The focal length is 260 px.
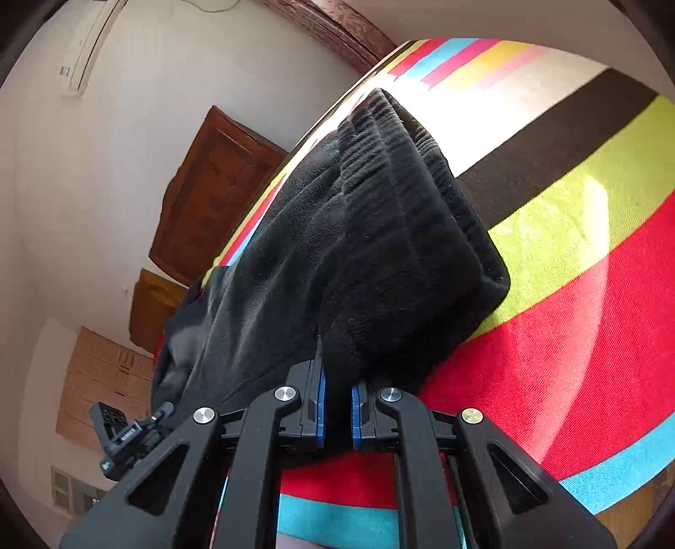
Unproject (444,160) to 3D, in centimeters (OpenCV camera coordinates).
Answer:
(5.4, -6.2, 11.6)

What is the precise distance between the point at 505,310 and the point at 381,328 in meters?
0.051

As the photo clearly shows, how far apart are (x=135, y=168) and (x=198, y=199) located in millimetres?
627

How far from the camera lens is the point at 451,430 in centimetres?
6.5

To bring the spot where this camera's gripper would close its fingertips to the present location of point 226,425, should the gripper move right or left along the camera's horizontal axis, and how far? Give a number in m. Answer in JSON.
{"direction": "left", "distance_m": 0.037}

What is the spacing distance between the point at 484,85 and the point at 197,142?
5.470ft

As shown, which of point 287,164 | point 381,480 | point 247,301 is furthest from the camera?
point 287,164

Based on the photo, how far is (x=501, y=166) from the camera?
0.351ft

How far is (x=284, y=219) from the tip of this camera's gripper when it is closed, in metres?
0.092

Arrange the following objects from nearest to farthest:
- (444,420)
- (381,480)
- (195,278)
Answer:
(444,420)
(381,480)
(195,278)

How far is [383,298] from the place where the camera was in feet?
0.283

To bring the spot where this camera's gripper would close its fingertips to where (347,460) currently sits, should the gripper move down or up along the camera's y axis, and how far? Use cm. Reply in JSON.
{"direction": "down", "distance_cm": 6.0}

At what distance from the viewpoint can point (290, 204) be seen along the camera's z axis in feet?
0.539

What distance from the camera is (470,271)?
7.3 centimetres

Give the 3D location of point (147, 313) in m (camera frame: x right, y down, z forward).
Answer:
(-2.153, 0.365, 2.359)

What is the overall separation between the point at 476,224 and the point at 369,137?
0.079m

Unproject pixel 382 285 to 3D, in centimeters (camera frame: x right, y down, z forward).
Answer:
(1.5, 0.1, 8.7)

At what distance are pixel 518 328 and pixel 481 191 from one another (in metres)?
0.073

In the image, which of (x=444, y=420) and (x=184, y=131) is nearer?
(x=444, y=420)

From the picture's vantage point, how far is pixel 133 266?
2007 mm

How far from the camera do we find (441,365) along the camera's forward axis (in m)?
0.100

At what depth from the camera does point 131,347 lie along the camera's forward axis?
3.140m

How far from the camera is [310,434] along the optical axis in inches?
2.53

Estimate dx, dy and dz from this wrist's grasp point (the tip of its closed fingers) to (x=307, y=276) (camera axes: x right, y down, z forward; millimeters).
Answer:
(-17, -39, 5)

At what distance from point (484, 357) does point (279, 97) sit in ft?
5.316

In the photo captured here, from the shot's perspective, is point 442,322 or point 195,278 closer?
point 442,322

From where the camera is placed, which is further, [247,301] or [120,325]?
[120,325]
